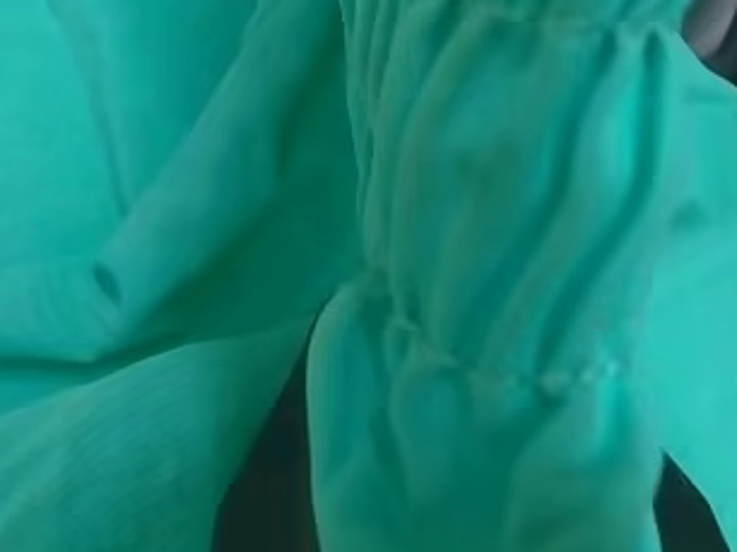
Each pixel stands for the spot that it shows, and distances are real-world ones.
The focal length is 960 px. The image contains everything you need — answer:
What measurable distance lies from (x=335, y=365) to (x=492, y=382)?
1.1 cm

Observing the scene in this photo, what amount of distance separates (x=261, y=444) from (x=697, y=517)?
3.0cm

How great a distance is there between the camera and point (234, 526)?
0.206 feet

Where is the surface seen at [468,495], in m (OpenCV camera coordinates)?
(0.006, 0.014, 0.062)

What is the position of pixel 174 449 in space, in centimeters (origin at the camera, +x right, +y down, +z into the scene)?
(-1.8, 1.6, 8.8)

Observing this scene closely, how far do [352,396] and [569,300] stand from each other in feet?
0.055

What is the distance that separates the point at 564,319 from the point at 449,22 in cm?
1.9

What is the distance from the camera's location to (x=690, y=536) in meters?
0.064

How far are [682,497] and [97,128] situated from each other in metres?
0.095

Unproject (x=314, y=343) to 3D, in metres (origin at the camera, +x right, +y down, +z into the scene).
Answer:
(-0.004, 0.005, 0.067)

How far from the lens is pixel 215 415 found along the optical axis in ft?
0.290

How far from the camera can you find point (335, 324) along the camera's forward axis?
6.7cm

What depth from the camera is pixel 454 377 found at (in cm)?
6.1

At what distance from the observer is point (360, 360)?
66mm

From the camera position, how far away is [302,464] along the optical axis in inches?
2.57

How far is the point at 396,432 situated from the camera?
6.4cm

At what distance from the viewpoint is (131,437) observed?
0.295 ft
